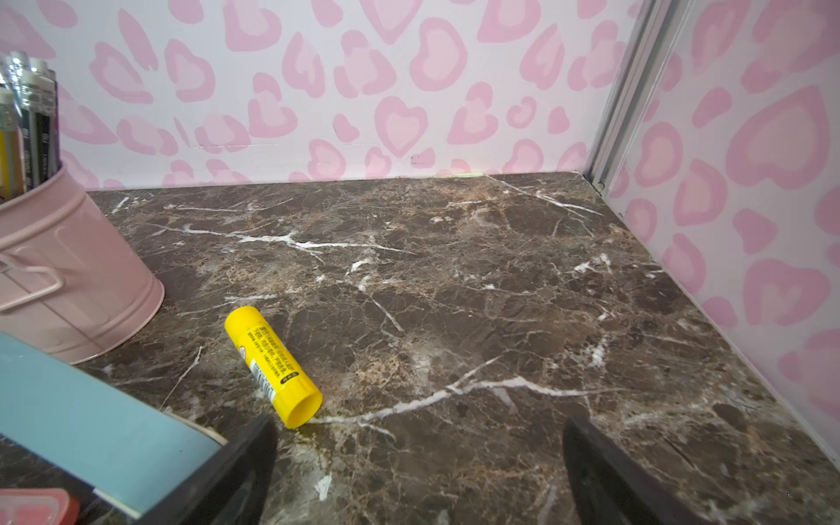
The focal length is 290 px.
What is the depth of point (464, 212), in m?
0.360
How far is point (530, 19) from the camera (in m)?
0.345
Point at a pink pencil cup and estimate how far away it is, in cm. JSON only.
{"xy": [80, 290], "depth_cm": 20.4}
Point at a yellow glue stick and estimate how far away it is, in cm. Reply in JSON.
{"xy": [295, 398], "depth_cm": 17.9}
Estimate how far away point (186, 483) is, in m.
0.067
